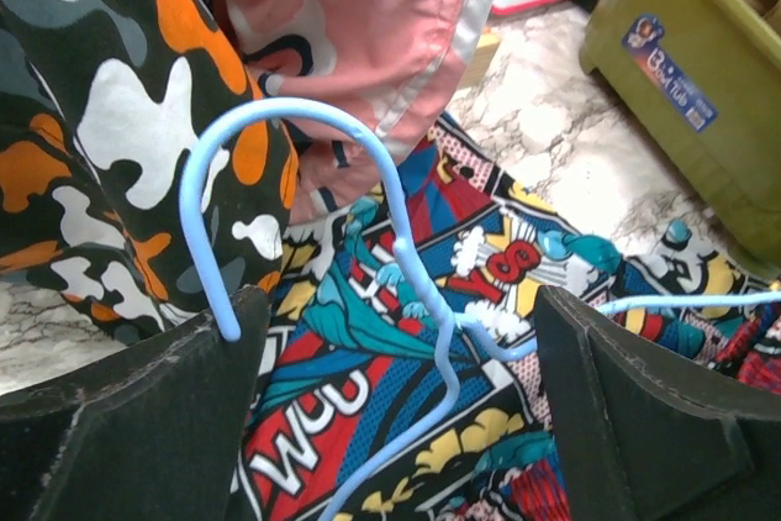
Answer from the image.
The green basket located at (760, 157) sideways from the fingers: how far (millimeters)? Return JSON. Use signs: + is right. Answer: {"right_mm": 285}
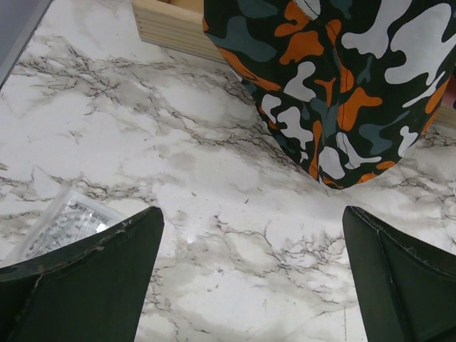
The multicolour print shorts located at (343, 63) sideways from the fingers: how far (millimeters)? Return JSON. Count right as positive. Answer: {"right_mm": 58}
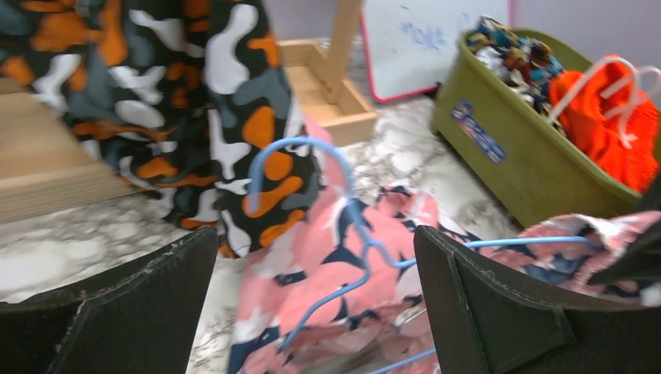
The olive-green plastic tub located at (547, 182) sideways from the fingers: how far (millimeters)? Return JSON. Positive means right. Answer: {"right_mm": 302}
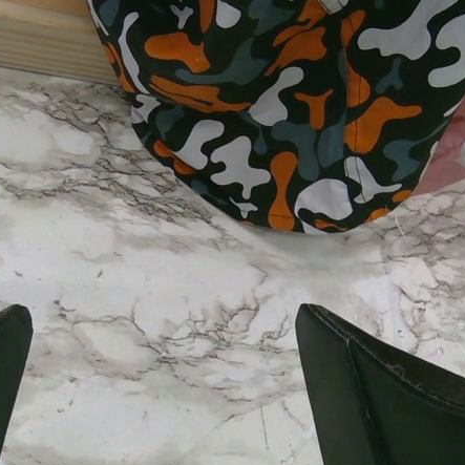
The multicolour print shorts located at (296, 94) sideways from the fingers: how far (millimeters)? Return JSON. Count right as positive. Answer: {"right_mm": 77}
